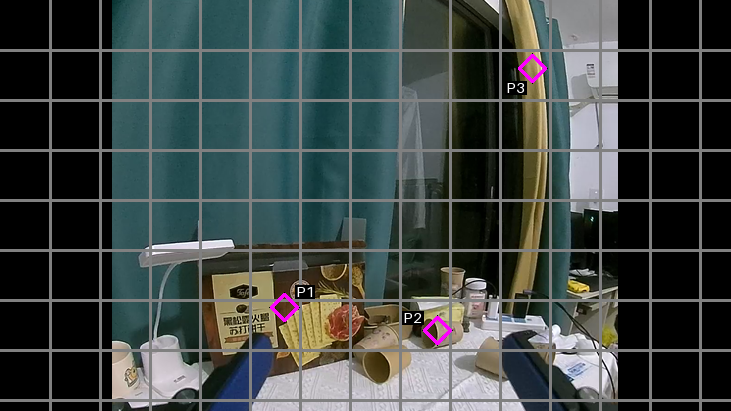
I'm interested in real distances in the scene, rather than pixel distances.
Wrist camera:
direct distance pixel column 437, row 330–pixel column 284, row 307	34 cm
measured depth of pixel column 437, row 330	57 cm
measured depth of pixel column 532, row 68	105 cm
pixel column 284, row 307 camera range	48 cm
